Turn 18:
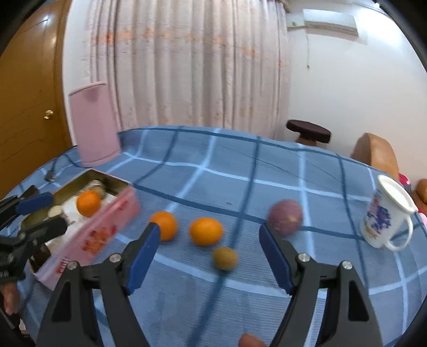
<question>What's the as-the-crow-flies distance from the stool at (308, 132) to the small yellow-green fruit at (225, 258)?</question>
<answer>1942 millimetres.</answer>
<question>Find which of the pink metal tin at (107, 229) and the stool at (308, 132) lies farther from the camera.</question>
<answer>The stool.</answer>
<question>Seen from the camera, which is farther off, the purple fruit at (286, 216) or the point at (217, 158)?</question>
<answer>The point at (217, 158).</answer>
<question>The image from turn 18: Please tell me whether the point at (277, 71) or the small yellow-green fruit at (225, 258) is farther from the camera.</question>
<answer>The point at (277, 71).</answer>
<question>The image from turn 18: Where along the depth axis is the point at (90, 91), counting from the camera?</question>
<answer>282 millimetres.</answer>
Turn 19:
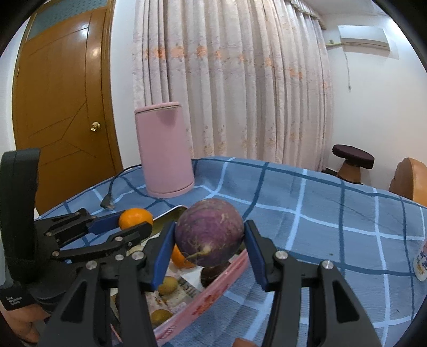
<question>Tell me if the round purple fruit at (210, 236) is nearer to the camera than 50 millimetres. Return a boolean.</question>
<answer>False</answer>
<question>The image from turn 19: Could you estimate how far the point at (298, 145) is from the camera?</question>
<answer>1614 millimetres.</answer>
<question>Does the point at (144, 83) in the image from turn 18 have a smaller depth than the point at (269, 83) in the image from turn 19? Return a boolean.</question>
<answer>True</answer>
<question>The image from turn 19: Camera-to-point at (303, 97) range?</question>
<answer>1414 millimetres.</answer>
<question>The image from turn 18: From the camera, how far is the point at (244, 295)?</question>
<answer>136 millimetres.</answer>
